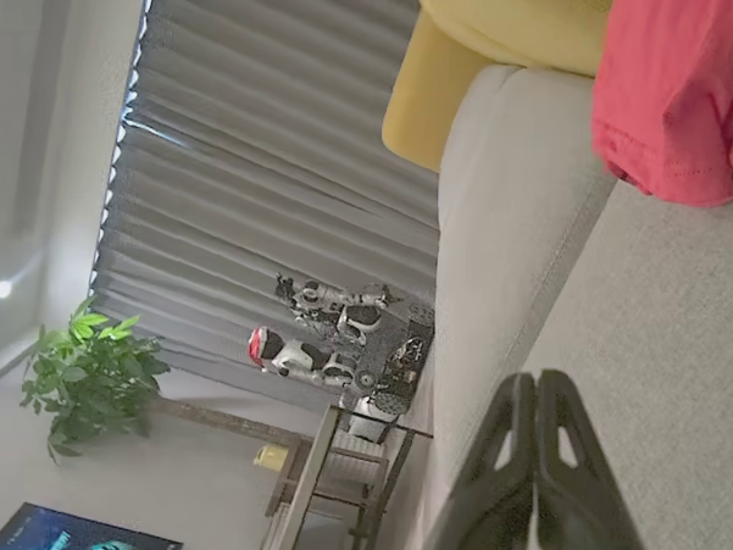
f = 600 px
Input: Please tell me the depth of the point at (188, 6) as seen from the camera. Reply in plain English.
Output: The point at (188, 6) is at a depth of 3.79 meters.
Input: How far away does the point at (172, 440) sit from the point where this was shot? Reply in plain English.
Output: Measured from the camera, the point at (172, 440) is 3.69 meters away.
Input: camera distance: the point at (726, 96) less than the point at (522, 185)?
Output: Yes.
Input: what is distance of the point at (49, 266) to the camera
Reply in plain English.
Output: The point at (49, 266) is at a depth of 4.30 meters.
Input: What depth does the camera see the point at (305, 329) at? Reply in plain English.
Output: The camera sees the point at (305, 329) at a depth of 4.23 meters.
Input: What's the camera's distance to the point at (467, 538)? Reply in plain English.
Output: The distance between the lens and the point at (467, 538) is 0.07 meters.
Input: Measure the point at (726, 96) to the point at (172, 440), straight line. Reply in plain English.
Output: distance from the point at (726, 96) to the point at (172, 440) is roughly 3.81 meters
